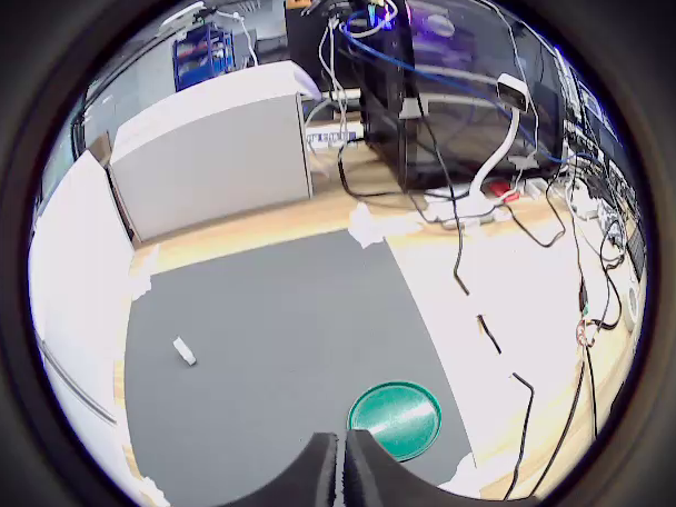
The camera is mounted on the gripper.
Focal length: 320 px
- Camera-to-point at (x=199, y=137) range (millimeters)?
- Around 371 mm
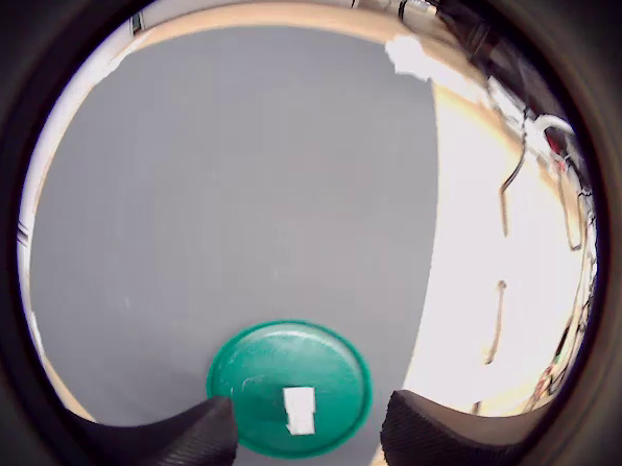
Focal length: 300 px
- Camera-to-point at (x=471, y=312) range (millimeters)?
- Around 148 mm
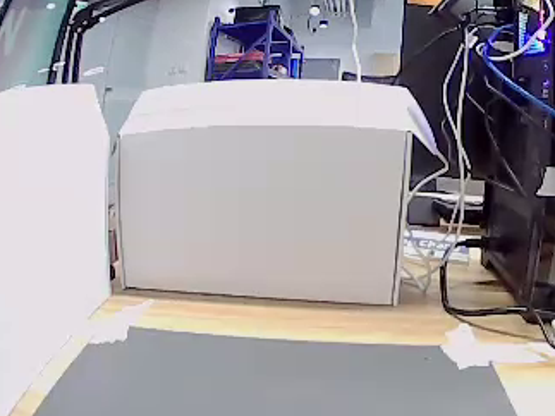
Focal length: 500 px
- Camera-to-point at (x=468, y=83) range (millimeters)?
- Around 589 mm
